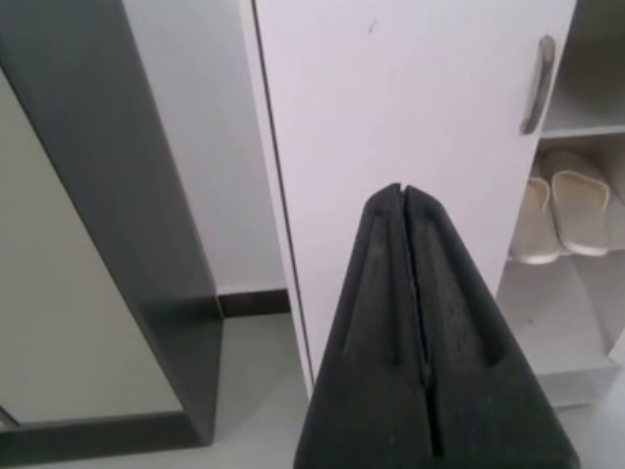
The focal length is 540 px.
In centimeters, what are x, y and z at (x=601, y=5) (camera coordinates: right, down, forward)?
(37.8, -30.1, 67.7)

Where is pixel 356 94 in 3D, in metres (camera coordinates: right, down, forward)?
(0.035, -0.112, 0.432)

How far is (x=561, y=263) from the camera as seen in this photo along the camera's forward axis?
0.94 m

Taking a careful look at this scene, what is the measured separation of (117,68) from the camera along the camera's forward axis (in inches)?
24.45

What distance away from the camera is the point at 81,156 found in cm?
52.0

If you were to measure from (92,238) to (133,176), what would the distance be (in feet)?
0.45

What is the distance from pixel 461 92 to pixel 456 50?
0.04 m

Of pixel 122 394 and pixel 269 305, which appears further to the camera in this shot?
pixel 269 305

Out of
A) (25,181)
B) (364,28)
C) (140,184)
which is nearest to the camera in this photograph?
(364,28)

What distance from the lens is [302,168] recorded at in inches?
19.05

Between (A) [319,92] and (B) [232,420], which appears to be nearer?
(A) [319,92]

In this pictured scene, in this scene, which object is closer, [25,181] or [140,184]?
[25,181]

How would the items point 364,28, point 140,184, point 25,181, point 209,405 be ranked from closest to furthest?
point 364,28 < point 25,181 < point 140,184 < point 209,405

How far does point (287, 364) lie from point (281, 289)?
5.62 inches

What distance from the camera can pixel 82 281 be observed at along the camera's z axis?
58.4 centimetres

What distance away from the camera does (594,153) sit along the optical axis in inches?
32.55

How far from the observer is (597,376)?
0.88 m

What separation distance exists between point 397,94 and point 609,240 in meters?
0.46

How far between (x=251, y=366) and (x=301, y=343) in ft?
1.20

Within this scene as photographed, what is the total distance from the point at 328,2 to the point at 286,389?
2.515ft

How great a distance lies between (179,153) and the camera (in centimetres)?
82.1

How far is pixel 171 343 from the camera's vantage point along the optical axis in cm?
75.3

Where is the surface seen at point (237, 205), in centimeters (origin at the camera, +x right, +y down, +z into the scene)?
(-12.3, -4.7, 90.4)
